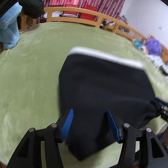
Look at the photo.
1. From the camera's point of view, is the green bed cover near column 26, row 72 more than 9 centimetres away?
Yes
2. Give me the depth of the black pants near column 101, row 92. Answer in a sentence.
It's roughly 17.9 centimetres from the lens.
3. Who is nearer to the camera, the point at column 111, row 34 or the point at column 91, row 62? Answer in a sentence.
The point at column 91, row 62 is the nearer one.
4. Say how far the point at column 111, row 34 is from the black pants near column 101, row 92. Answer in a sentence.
That's roughly 100.4 centimetres.
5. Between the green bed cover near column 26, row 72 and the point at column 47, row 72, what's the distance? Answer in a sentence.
It comes to 8.3 centimetres.
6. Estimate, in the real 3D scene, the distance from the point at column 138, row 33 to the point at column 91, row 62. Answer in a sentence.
That's roughly 142.8 centimetres.
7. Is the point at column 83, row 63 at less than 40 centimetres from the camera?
Yes
